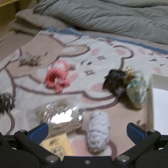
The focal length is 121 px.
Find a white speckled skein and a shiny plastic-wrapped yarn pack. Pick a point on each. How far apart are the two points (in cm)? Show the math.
White speckled skein: at (99, 135), depth ≈ 20.2 cm
Shiny plastic-wrapped yarn pack: at (60, 117), depth ≈ 24.0 cm
Difference across the image ≈ 8.0 cm
Depth difference = 24.0 - 20.2 = 3.8 cm
Total distance = √(difference across the image² + depth difference²) = √(8.0² + 3.8²) = 8.9 cm
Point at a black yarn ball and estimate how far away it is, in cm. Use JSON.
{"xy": [116, 81], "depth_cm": 30.1}
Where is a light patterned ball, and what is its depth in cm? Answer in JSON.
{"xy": [136, 90], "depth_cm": 25.1}
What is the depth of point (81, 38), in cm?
55.8
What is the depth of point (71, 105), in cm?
28.5
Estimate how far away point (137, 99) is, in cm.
26.2
